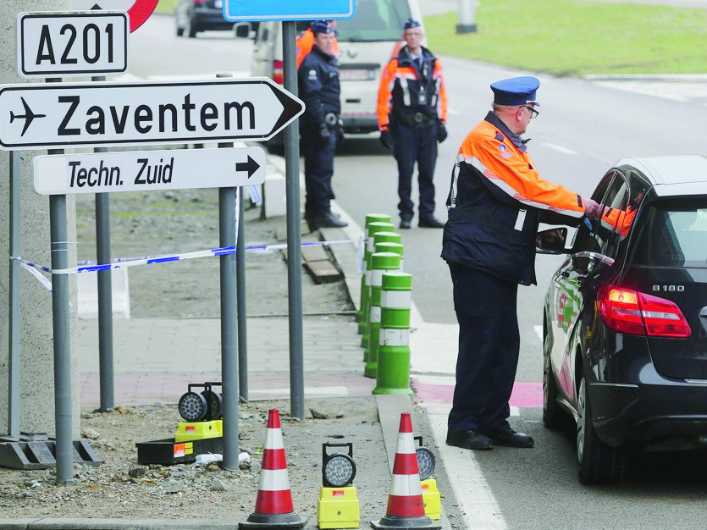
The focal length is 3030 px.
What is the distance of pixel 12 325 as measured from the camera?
14.7m

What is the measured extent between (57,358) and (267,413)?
3.95 meters

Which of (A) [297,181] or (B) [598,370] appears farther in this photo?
(A) [297,181]

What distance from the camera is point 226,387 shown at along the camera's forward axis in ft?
46.3

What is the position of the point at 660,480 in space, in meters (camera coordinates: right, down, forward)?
(1.49, 1.04, 14.64)

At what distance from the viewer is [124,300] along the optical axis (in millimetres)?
25022

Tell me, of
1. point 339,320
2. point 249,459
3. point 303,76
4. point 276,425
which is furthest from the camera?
point 303,76

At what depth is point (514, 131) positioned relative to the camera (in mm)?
15779

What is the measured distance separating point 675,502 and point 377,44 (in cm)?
2780

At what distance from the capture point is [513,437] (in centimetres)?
1604

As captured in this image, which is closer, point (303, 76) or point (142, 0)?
point (142, 0)

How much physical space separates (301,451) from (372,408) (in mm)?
2061

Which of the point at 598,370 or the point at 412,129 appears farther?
the point at 412,129

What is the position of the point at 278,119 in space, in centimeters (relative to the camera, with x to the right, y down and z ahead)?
(-35, -67, 1396)

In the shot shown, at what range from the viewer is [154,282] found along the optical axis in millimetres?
28647

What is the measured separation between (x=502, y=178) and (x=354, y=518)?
3.48m

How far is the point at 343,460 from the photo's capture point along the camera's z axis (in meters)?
12.2

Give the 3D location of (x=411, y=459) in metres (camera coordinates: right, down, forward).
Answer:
(0.23, 0.77, 11.98)

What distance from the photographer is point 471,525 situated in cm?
1298

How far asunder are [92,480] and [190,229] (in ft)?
67.8

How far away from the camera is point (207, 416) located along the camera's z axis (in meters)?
15.0

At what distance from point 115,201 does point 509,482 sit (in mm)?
26355

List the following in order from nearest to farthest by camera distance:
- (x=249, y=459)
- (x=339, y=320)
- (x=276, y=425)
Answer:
(x=276, y=425), (x=249, y=459), (x=339, y=320)
